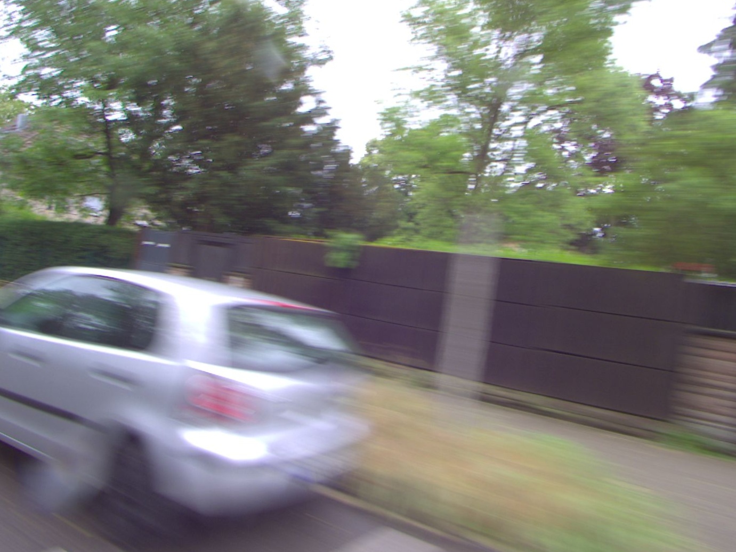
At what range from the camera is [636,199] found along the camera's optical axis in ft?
29.6

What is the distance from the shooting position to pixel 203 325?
9.56 feet

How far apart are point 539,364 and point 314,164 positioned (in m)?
6.92

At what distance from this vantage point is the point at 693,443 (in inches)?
251

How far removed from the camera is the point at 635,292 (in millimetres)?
6867

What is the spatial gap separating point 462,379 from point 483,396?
3.25 meters

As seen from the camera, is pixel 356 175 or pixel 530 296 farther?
pixel 356 175

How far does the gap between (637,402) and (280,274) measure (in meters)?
6.49

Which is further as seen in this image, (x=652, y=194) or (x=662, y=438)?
(x=652, y=194)

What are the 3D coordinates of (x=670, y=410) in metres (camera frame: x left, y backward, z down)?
(-3.84, -6.56, 1.65)

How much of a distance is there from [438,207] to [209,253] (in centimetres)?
1195

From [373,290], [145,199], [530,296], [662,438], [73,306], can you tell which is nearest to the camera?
[73,306]

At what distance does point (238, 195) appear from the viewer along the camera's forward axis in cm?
1154

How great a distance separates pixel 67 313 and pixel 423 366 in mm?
5964

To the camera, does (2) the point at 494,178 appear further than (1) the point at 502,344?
No

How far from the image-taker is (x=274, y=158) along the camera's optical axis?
11.1 m

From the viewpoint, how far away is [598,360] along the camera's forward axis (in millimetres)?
7080

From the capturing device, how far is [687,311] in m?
6.57

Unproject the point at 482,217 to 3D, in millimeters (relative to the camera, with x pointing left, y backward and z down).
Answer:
(-1047, -4798, -509)

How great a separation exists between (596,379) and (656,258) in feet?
13.2

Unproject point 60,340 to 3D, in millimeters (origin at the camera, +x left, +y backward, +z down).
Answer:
(1990, -3429, 406)

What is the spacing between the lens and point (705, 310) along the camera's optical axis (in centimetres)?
685

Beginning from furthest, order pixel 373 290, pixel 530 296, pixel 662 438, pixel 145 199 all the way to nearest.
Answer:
pixel 145 199, pixel 373 290, pixel 530 296, pixel 662 438
